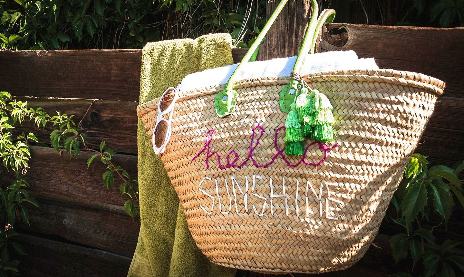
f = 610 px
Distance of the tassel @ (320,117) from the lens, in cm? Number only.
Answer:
102.9
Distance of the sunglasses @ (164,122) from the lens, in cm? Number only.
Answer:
122.1
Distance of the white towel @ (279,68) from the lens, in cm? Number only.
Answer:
114.9
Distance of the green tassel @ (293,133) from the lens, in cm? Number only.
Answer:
104.9
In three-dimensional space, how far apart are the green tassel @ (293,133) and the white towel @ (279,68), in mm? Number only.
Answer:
159
